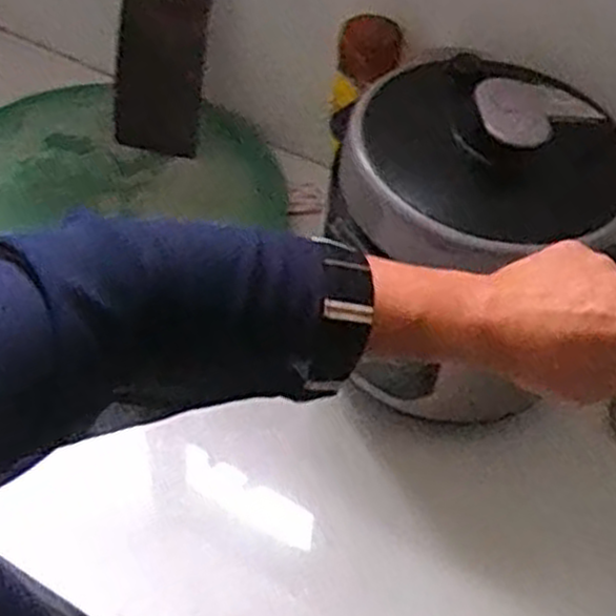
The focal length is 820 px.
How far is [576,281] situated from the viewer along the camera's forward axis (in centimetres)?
43.7

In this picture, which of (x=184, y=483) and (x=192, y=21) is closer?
(x=184, y=483)

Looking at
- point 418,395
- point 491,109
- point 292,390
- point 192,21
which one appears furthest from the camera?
point 192,21

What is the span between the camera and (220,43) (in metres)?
1.00

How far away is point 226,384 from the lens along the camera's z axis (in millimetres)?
438

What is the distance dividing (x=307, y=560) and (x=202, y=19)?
62.4cm

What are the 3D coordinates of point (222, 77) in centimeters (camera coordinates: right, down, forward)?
(-11.0, -29.7, 102.6)

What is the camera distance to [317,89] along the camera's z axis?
3.379ft

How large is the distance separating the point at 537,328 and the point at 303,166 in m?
0.69

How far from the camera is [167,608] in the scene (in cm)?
76.6

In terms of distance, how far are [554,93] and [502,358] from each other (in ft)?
1.26

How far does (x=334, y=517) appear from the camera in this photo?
2.625 ft

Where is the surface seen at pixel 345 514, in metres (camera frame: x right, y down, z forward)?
(0.035, 0.189, 0.800)

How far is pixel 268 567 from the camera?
31.05 inches

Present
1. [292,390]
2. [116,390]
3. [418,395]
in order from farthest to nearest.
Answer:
1. [418,395]
2. [292,390]
3. [116,390]

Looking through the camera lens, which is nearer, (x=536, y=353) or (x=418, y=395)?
(x=536, y=353)

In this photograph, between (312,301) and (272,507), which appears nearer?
(312,301)

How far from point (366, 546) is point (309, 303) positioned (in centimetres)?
43.5

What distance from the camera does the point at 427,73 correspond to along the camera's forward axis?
29.10 inches

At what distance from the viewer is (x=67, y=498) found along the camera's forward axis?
756 millimetres

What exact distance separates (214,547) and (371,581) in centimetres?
14.6

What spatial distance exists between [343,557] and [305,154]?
20.41 inches

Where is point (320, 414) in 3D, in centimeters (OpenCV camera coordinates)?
(1.2, 10.0, 81.5)
